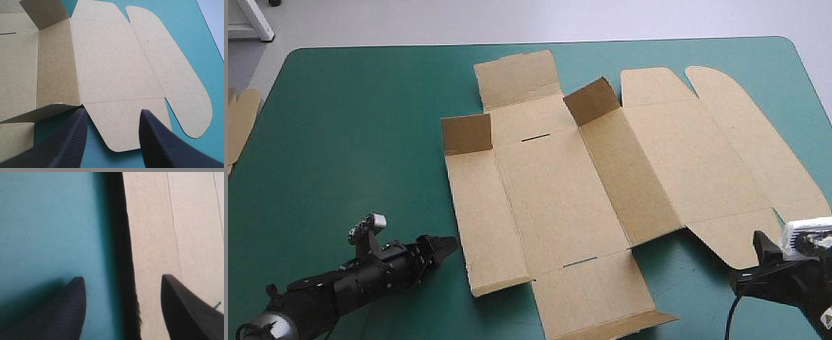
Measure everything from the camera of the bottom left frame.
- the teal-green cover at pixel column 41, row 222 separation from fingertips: 62mm
